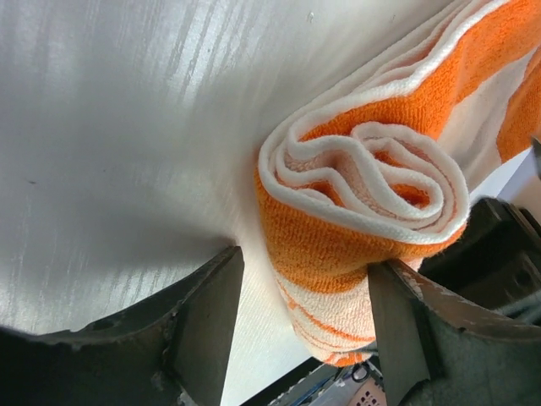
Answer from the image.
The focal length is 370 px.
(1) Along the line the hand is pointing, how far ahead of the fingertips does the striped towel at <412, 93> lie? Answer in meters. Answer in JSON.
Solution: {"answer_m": 0.033}
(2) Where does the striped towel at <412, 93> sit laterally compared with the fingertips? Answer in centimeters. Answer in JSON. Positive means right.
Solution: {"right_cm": 4.0}
